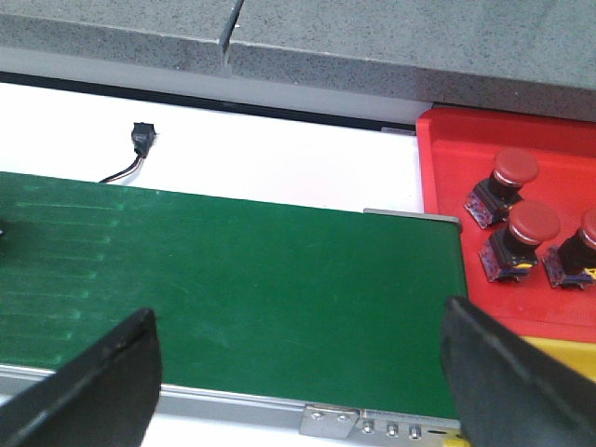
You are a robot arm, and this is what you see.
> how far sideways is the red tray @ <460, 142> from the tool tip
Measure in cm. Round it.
Right by 18 centimeters
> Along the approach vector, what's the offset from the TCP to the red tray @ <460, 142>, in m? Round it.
0.41 meters
